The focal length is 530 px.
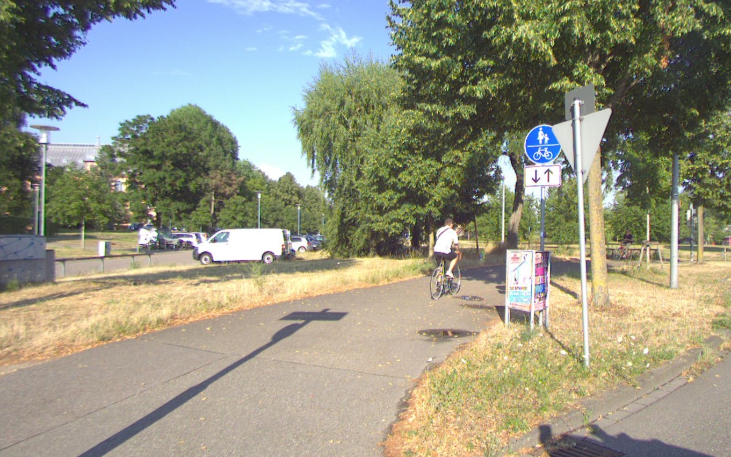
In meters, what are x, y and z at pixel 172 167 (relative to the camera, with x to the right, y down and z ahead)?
(-23.40, -7.16, 67.89)

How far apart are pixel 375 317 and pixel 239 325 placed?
223cm

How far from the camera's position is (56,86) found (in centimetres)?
857

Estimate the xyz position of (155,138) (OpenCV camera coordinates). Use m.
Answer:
(-28.29, -11.75, 75.83)

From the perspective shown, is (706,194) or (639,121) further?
(706,194)

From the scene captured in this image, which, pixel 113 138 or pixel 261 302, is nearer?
pixel 261 302

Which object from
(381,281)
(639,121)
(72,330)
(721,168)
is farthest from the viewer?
(721,168)

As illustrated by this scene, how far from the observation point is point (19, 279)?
13.1m

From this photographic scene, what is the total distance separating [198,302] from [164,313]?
1.40 m

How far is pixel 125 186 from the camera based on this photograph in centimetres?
7119

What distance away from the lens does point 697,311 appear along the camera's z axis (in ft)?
30.7

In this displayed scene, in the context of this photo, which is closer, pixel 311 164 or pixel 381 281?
pixel 381 281

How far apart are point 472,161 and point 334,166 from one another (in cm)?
907

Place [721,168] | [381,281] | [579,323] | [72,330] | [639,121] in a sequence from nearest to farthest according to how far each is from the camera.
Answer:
[72,330] < [579,323] < [639,121] < [381,281] < [721,168]

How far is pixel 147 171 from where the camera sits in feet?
228

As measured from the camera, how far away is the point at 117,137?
70.8 metres

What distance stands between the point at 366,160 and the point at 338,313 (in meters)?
17.2

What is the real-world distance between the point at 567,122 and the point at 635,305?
578cm

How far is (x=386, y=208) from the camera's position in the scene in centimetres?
2828

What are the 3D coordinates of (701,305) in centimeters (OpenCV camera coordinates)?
(680, 149, 1019)

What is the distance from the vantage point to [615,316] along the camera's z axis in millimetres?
8935

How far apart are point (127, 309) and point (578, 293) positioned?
375 inches

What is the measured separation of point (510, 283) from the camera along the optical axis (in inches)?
326
